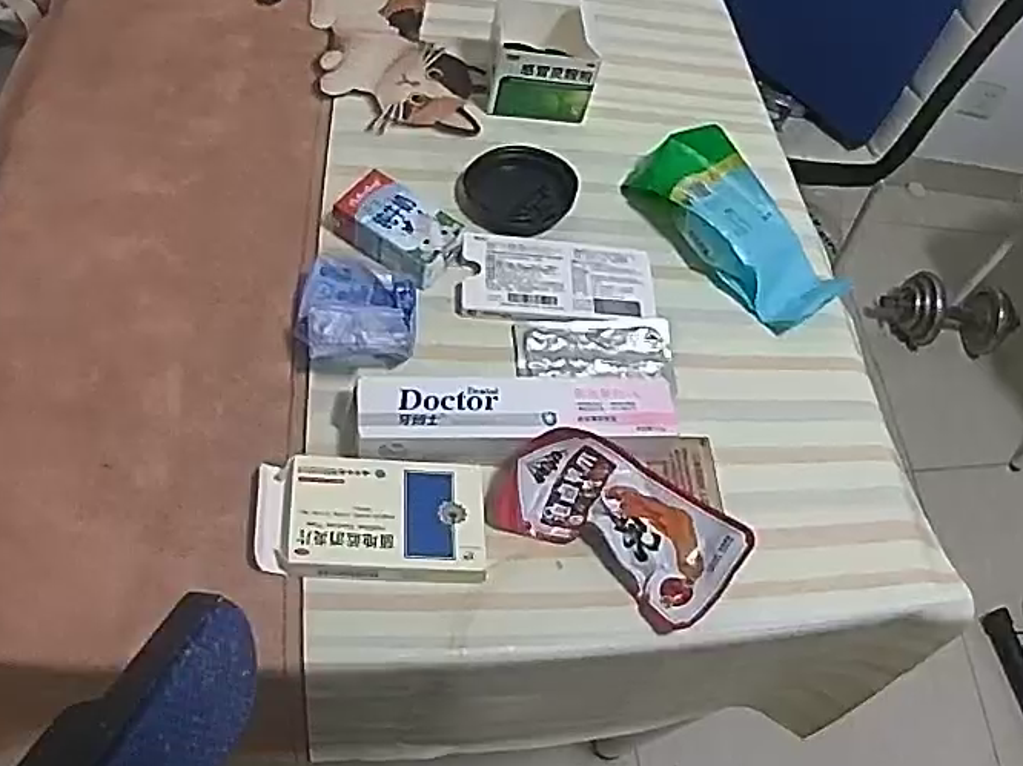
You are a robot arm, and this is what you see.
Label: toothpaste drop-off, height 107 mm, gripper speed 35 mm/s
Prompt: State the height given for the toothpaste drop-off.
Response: 107 mm

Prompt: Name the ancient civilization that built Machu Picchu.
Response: The Inca

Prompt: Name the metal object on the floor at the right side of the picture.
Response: It is a silver dumbbell.

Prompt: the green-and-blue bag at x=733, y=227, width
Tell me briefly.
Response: Something like 8.9 cm.

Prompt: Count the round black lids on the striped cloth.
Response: Just one

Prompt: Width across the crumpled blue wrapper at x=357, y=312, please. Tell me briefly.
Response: Maybe 8.2 cm.

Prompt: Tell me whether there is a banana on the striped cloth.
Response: No, there is no banana on the striped cloth.

